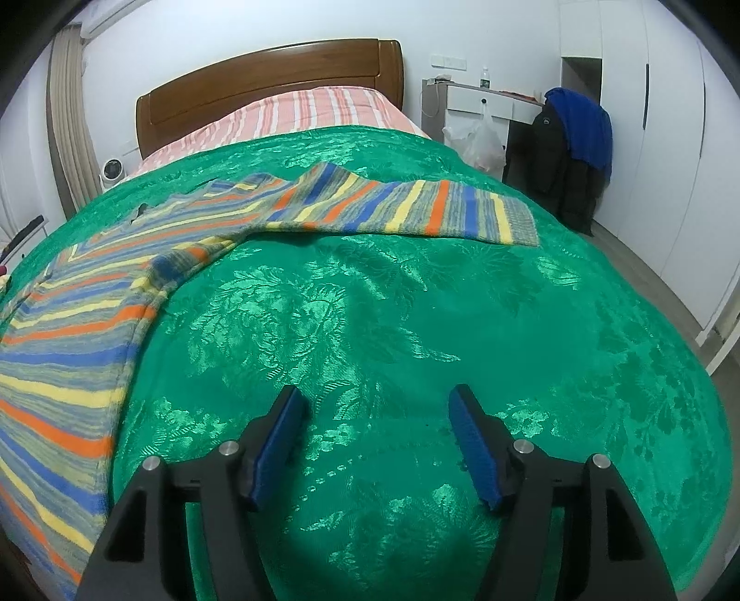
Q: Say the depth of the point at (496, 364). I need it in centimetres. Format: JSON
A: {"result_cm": 13.0}
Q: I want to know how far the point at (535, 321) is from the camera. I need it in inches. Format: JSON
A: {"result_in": 5.7}
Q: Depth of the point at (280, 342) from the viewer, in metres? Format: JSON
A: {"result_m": 0.141}
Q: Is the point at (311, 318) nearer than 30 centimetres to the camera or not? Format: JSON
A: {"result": true}
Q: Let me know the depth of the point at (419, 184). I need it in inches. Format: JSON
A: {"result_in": 11.3}
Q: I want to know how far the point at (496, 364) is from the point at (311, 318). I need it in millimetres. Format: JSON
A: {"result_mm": 100}
